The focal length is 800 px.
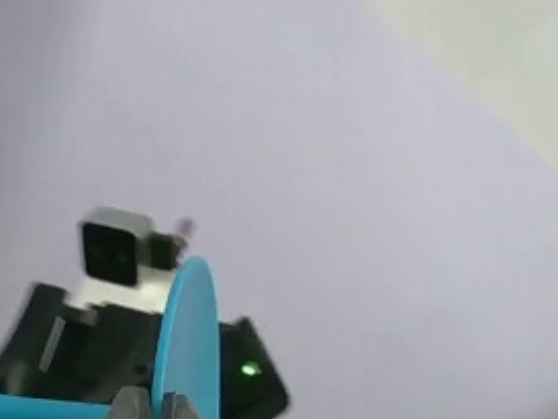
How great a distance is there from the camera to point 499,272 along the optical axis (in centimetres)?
88.5

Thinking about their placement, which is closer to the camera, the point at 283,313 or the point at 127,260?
the point at 127,260

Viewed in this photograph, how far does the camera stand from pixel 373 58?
35.03 inches

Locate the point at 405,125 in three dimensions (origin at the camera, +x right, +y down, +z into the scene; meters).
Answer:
(0.130, -0.086, 0.888)

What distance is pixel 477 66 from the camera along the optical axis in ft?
2.950

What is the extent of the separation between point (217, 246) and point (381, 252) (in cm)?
17.6

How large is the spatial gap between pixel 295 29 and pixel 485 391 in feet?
1.436

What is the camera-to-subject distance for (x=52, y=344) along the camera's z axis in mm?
446

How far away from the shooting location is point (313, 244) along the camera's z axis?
882 mm

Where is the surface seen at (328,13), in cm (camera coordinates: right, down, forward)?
(4.8, -20.5, 89.0)

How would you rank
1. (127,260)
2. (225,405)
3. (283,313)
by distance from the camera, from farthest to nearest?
(283,313)
(225,405)
(127,260)

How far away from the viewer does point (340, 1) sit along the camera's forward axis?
891 mm

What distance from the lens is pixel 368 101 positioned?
34.96 inches

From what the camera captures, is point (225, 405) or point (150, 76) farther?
point (150, 76)

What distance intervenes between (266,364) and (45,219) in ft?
1.473

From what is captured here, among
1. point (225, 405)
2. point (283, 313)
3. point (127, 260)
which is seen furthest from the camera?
point (283, 313)

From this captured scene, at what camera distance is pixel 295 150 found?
885 millimetres

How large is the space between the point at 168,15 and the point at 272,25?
0.372 ft

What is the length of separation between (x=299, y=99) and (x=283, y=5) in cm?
10.1

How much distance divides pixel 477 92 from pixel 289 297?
0.958 ft

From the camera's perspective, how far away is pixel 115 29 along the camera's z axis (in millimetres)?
889

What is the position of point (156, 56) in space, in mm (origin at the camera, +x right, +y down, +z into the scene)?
(-135, -166, 888)
